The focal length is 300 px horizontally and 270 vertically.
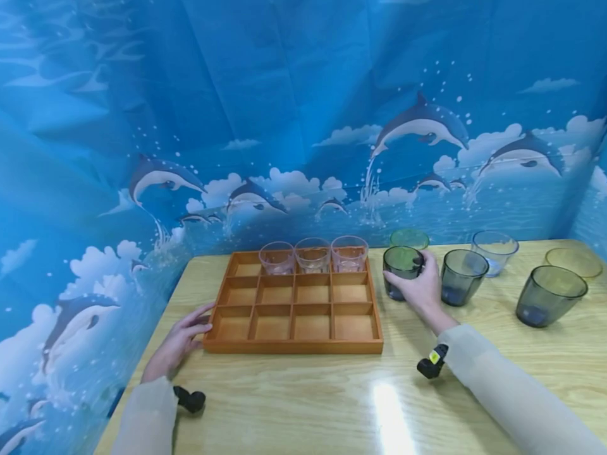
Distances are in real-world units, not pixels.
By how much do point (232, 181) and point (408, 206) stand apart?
422 millimetres

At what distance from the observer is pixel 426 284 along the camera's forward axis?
20.96 inches

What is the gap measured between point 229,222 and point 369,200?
1.169 feet

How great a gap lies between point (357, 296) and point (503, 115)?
0.49 metres

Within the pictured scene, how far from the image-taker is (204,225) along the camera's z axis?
2.596 feet

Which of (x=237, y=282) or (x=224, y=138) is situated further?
(x=237, y=282)

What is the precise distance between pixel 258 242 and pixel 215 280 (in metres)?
0.16

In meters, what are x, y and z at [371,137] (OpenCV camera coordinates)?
(0.135, -0.198, 0.604)

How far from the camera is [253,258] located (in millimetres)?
792

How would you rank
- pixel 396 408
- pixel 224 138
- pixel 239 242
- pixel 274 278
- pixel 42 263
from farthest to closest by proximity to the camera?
pixel 239 242 > pixel 274 278 > pixel 224 138 > pixel 396 408 > pixel 42 263

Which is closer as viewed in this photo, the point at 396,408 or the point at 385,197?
the point at 396,408

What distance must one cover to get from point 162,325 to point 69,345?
0.768 ft

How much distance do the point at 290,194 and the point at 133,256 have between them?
0.37 metres

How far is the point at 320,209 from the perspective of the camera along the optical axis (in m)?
0.73

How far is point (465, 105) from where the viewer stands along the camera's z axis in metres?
0.59

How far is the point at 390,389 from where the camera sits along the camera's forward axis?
515 mm

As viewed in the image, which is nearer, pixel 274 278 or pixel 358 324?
pixel 358 324

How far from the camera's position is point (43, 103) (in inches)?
15.79

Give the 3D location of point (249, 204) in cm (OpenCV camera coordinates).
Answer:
(-13.2, -6.2, 72.8)

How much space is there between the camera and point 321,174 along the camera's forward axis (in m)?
0.66

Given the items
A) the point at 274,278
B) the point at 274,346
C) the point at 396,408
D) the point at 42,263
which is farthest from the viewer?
the point at 274,278

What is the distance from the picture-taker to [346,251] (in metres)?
0.77

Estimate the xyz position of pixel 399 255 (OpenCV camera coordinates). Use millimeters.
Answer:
(208, 68, 659)
